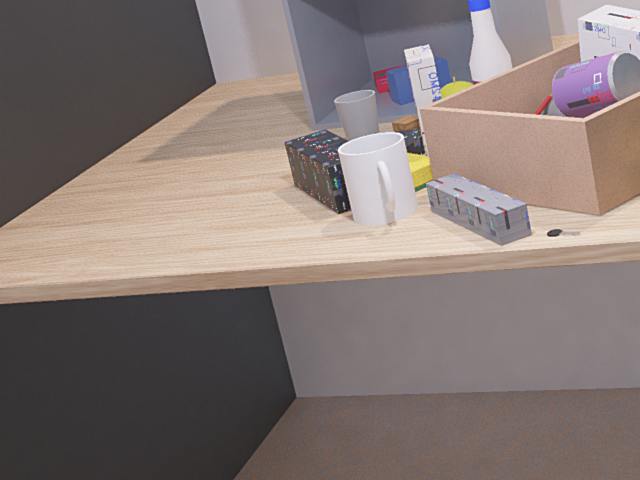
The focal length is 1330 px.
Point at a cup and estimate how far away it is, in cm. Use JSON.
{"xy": [358, 114], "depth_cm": 206.1}
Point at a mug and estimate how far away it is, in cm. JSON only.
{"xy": [378, 178], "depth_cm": 176.9}
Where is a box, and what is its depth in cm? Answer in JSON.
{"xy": [479, 209], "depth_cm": 164.0}
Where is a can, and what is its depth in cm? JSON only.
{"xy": [596, 83], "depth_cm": 174.0}
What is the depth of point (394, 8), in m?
2.509
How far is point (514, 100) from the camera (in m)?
1.923
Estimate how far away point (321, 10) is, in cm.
239.3
